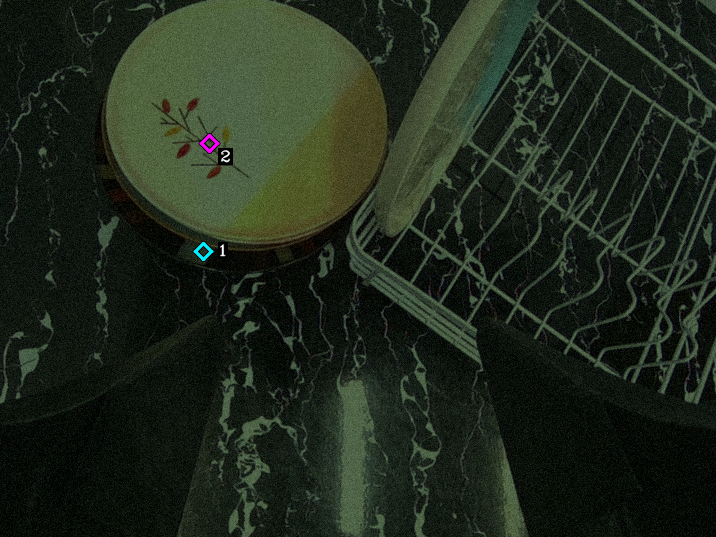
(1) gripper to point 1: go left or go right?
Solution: left
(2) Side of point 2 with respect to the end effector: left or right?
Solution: left
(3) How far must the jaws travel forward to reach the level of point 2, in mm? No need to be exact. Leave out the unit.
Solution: 199
